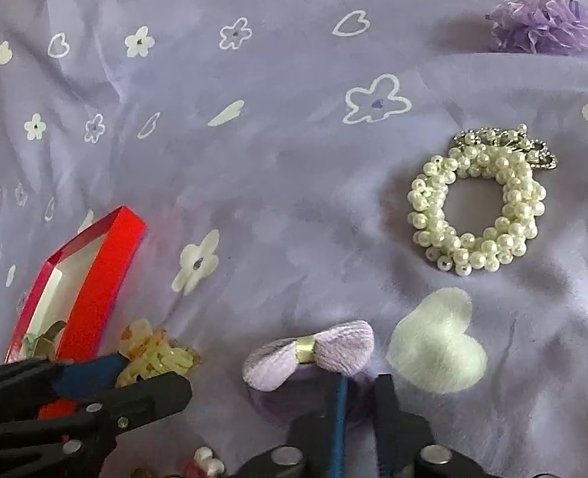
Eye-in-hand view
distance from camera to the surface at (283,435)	122mm
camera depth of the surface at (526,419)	80mm
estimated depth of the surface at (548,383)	84mm
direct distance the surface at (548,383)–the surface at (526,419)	13mm
